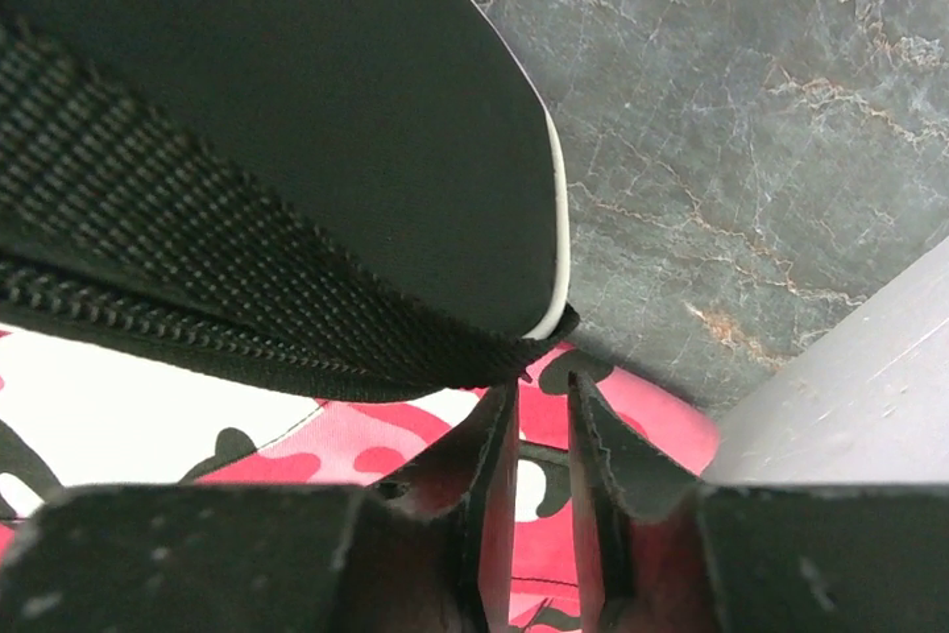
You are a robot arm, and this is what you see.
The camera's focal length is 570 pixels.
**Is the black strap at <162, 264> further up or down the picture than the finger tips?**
up

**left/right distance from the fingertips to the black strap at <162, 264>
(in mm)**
39 mm to the left

